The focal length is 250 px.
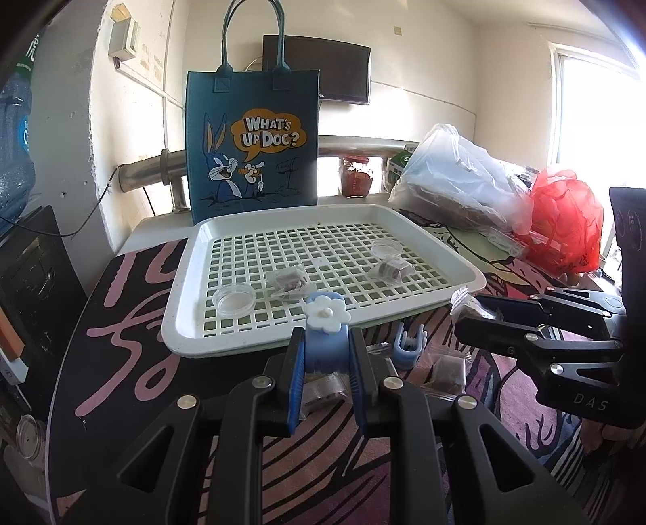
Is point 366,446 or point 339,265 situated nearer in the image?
point 366,446

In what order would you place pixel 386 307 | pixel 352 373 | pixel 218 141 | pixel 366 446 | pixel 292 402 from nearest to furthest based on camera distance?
pixel 292 402 < pixel 352 373 < pixel 366 446 < pixel 386 307 < pixel 218 141

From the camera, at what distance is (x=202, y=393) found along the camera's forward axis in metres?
0.151

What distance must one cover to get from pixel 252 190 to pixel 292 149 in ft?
0.366

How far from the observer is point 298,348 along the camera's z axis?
100mm

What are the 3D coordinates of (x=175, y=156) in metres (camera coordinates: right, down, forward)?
(-0.313, -0.238, 0.411)

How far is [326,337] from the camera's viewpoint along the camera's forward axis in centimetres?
11.1

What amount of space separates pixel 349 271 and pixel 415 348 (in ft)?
0.406

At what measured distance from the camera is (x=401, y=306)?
19.0 centimetres

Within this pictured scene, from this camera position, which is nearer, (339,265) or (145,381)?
(145,381)

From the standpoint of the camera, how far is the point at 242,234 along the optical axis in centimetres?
35.2

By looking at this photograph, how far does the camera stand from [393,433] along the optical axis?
6.4cm

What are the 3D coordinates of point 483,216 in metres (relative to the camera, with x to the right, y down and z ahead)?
(0.305, -0.105, 0.401)

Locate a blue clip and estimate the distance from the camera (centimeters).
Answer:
[326, 343], 11.0 centimeters

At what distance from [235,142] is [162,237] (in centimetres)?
21.6

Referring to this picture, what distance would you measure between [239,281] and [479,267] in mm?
328

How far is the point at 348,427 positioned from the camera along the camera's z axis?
140 mm

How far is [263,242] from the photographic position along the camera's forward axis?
332mm
